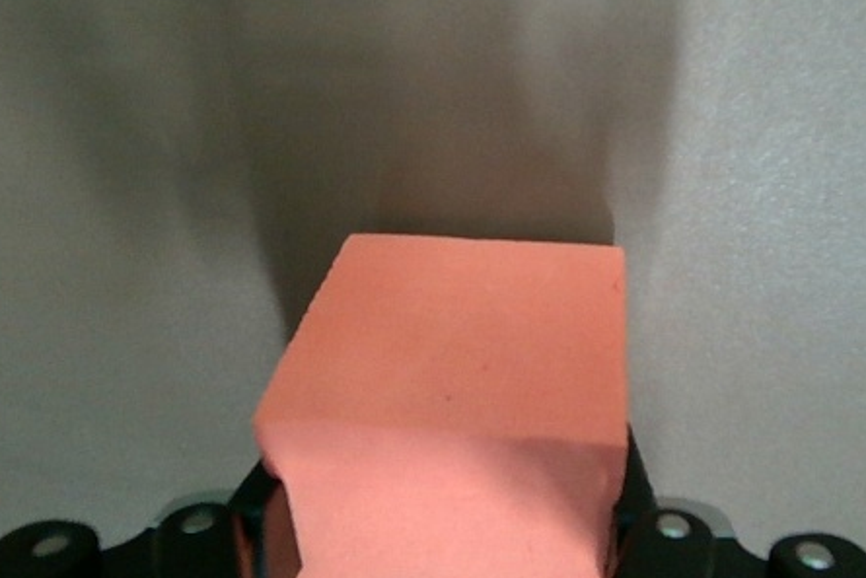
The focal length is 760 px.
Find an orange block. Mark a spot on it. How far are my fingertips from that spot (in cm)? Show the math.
Where the fingertips would meet: at (458, 480), depth ≈ 16.4 cm
Orange block: at (442, 419), depth ≈ 11.8 cm
Ahead = object depth - fingertip depth = 11.8 - 16.4 = -4.6 cm
Right of the fingertips ≈ 0.0 cm
Down from the fingertips ≈ -2.7 cm
Straight-line distance = √(ahead² + right² + down²) = √((-4.6)² + 0.0² + (-2.7)²) = 5.3 cm
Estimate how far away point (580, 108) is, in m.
0.16
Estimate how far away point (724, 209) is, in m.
0.16
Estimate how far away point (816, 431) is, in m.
0.19
